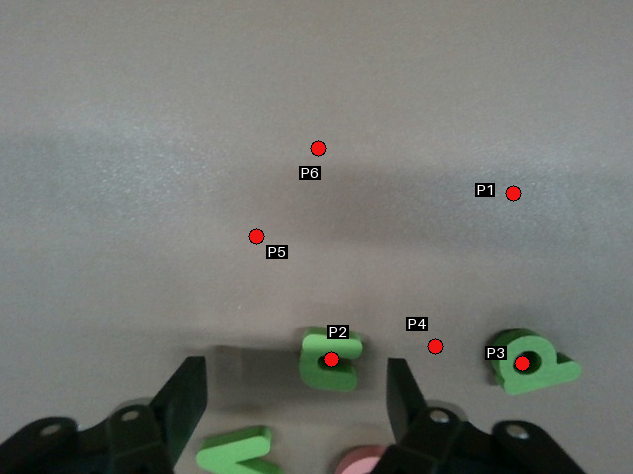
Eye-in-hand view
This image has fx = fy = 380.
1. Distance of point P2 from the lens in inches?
Around 6.4 inches.
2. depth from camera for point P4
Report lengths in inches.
Around 6.4 inches.
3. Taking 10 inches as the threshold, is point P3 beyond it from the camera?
No.
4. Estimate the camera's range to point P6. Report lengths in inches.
Around 5.9 inches.
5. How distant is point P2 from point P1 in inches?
Around 4.0 inches.
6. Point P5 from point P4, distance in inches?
Around 3.5 inches.
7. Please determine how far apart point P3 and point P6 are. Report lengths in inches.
Around 4.9 inches.
